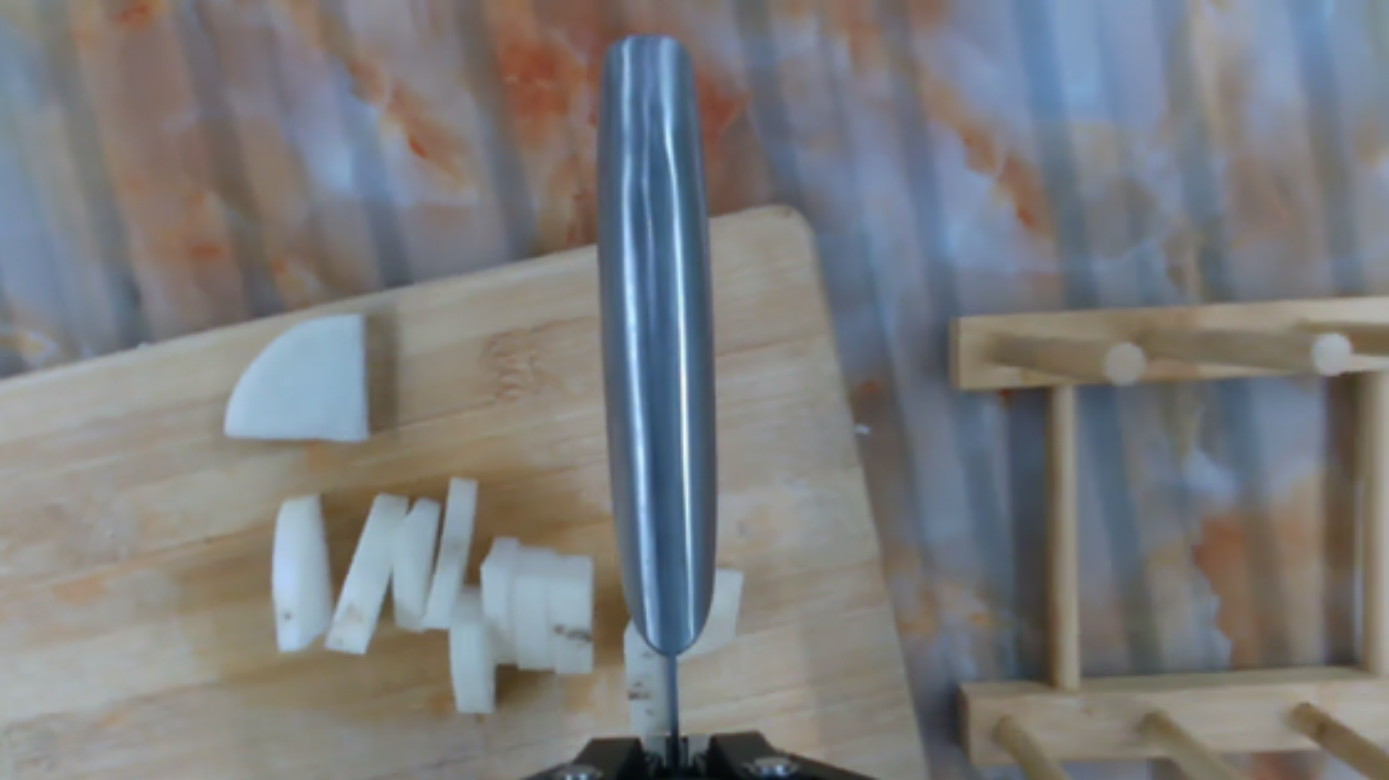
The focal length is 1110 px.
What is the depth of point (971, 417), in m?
0.34
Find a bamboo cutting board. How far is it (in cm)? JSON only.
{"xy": [122, 754], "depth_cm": 33.4}
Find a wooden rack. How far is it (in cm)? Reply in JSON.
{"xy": [1184, 719], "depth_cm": 33.7}
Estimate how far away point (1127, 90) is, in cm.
33.2
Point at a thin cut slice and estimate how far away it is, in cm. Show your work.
Pixel: (298, 397)
Opposite edges: (241, 377), (365, 377)
Span in the image = 365 - 241 = 124 px
Physical span ≈ 3.4 cm
Depth = focal length · physical span / span in the image = 1110 · 3.4 / 124 = 30.4 cm
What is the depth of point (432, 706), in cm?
33.3
